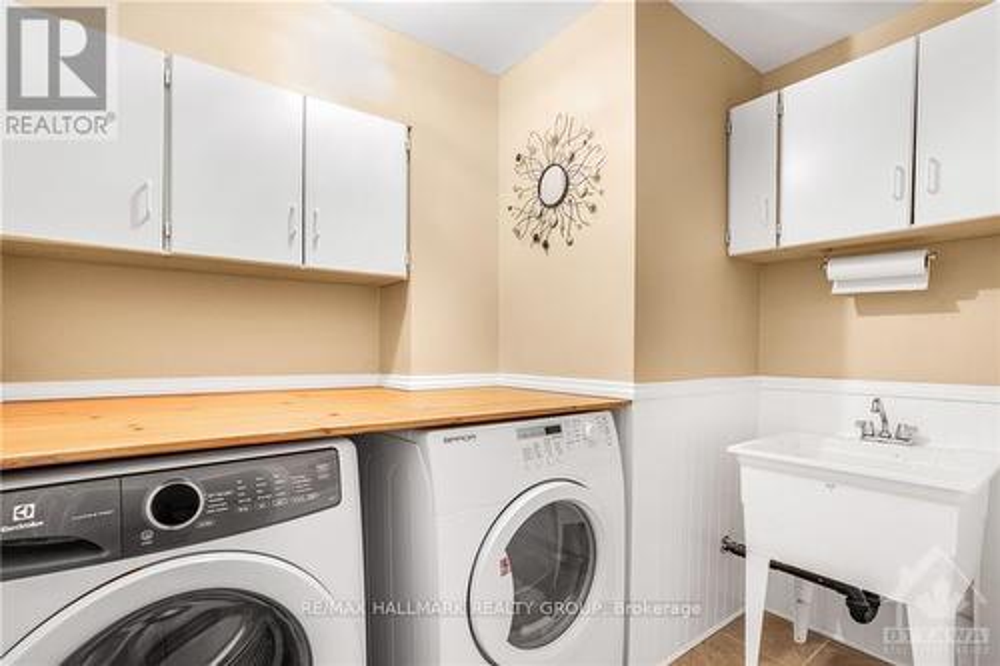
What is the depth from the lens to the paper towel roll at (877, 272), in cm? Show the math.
Edges: (825, 276), (929, 269)
Actual size across the view ≈ 37.6 cm
Size in the image = √((929 - 825)² + (276 - 269)²) = 104 px
Focal length ≈ 500 px
Distance = focal length · actual size / size in the image = 500 · 37.6 / 104 = 180.8 cm
